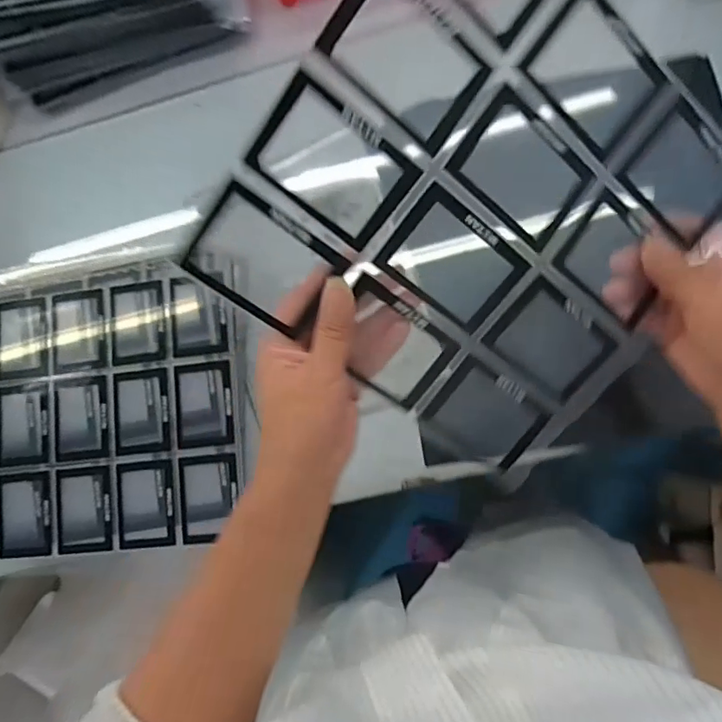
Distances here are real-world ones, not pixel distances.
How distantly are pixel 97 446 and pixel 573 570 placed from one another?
1.581 feet

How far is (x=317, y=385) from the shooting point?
32.2 cm

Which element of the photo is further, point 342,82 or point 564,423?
point 564,423

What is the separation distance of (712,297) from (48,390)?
2.011 feet

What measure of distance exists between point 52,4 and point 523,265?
0.57 metres

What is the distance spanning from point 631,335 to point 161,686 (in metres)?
0.38

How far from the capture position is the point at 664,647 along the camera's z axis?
0.41m

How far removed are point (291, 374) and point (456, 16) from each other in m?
0.22

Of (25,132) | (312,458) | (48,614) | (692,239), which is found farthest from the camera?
(48,614)

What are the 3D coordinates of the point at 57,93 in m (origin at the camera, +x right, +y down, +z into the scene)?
(-0.352, -0.312, 0.641)

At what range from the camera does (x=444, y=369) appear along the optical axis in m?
0.36

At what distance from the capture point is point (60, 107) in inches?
25.96

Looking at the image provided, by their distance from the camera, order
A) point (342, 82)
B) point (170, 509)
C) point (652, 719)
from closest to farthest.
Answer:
point (652, 719) < point (342, 82) < point (170, 509)

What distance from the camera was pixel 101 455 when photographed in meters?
0.56

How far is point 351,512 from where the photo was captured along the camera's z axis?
52.81 inches

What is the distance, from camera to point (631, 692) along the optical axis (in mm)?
240

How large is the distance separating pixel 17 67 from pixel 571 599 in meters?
0.80

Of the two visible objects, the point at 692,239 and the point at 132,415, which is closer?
the point at 692,239

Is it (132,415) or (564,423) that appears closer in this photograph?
(564,423)

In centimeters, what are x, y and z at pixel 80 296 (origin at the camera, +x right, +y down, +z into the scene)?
(-30.0, -6.9, 58.8)

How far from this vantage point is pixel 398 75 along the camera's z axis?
0.60 m

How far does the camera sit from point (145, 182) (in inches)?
27.87

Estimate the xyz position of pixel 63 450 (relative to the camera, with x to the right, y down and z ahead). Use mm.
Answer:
(-309, 95, 569)
